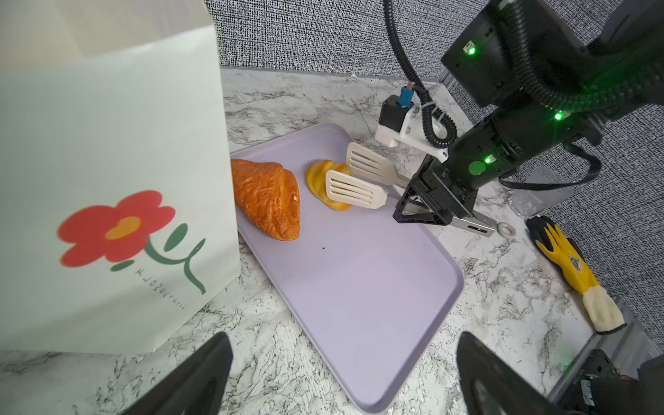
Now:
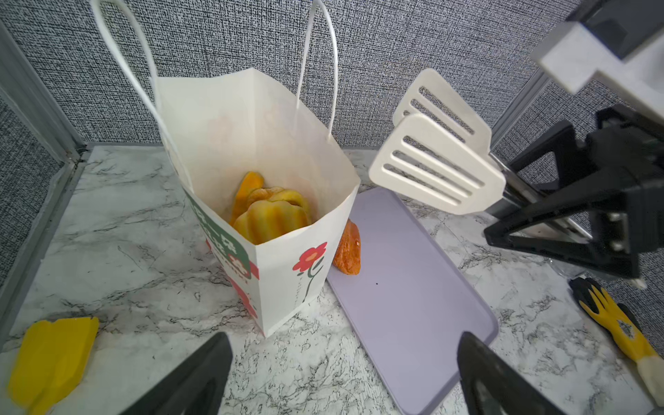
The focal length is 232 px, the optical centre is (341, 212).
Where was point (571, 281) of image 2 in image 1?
[528, 221]
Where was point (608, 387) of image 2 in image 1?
[559, 321]
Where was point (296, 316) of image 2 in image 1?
[205, 310]
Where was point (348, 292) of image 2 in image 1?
[282, 264]
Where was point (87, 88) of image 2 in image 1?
out of view
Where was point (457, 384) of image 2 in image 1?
[422, 355]
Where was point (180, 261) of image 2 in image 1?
out of view
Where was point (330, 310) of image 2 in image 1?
[259, 291]
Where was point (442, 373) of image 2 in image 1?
[404, 345]
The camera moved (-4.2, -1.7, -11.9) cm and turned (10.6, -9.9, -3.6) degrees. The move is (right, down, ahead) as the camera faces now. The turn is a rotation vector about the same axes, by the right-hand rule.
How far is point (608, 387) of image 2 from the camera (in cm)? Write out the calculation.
In image 1: (559, 321)
Lens distortion: small, but non-square pixels can throw off triangulation
Depth ≈ 44.2 cm
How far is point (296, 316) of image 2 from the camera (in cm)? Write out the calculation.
In image 1: (205, 310)
Lens distortion: small
Without the rotation = (205, 310) rotated by (-10.6, 9.9, 3.6) degrees = (238, 346)
Disparity in x = 238 - 296 = -58 px
Pixels from centre = 238 - 341 = -103 px
Depth = (focal length · move right - pixels from centre · move ahead) / disparity = (232 · (-4.2) - (-103) · (-11.9)) / (-58) = (-974.4 - 1225.7) / (-58) = -2200.1 / (-58) = 37.9 cm
